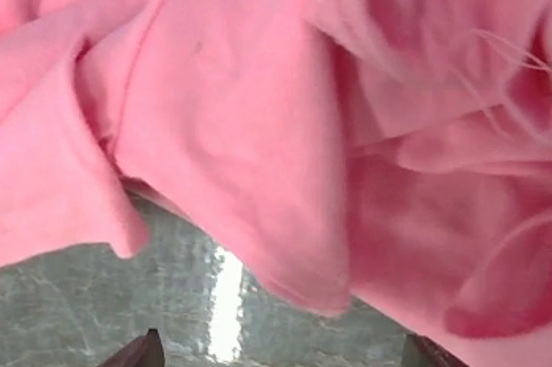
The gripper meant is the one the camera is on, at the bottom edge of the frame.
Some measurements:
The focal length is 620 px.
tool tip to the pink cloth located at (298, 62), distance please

7.0 cm

